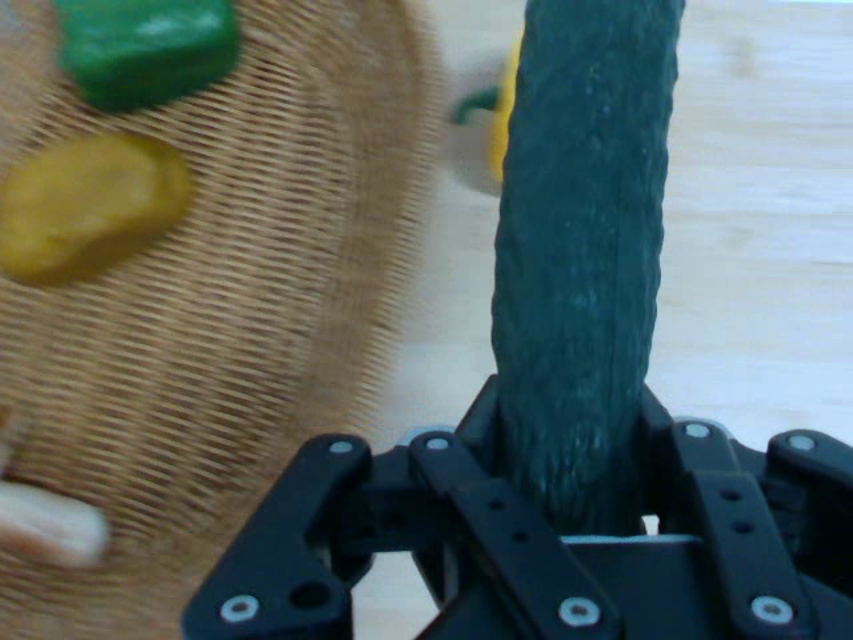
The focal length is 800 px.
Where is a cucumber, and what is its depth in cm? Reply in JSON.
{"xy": [579, 254], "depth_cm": 15.9}
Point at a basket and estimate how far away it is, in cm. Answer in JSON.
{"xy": [200, 375], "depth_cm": 36.2}
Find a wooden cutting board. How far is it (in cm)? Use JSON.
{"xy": [759, 215], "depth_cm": 38.5}
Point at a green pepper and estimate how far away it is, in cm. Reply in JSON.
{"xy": [147, 46], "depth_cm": 35.7}
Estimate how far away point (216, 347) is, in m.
0.36
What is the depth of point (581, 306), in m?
0.16
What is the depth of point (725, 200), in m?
0.39
